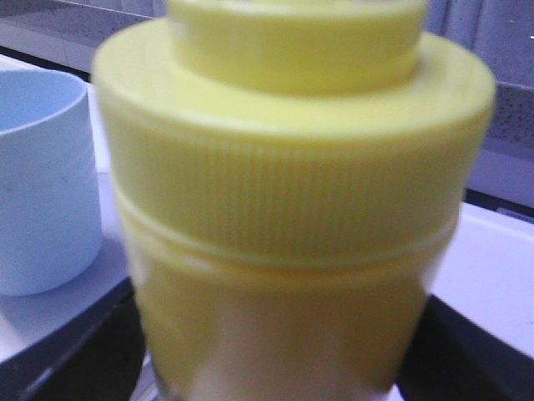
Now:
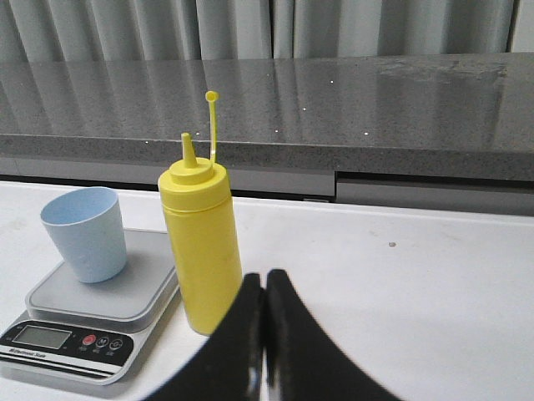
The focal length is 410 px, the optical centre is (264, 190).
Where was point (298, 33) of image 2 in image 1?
out of view
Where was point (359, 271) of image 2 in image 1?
out of view
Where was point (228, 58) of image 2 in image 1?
out of view
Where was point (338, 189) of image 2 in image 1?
out of view
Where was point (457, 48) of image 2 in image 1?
out of view
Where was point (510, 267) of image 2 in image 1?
out of view
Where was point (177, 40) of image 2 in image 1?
out of view
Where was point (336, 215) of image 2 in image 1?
out of view
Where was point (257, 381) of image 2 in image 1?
on the gripper
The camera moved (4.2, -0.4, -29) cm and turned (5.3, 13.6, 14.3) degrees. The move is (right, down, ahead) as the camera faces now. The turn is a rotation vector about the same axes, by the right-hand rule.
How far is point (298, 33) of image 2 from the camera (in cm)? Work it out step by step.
Same point in image 1: out of view, so can't triangulate
Depth ~ 111.5 cm
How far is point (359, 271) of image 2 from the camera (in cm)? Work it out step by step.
Same point in image 1: out of view, so can't triangulate
Depth ~ 48.4 cm
